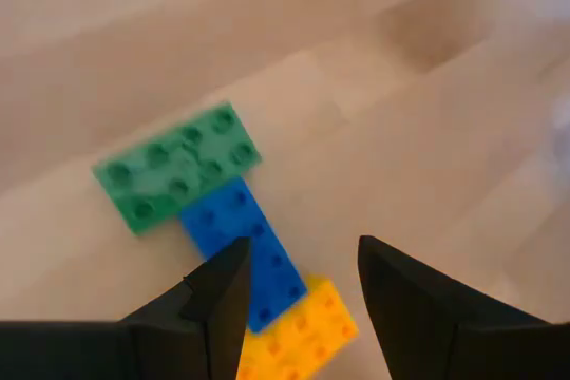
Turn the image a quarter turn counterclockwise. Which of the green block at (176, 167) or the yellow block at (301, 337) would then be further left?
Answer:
The green block
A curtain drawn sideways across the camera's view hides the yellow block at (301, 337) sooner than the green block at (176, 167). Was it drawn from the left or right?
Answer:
Right
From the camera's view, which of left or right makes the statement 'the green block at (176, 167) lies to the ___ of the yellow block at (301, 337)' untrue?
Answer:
Right
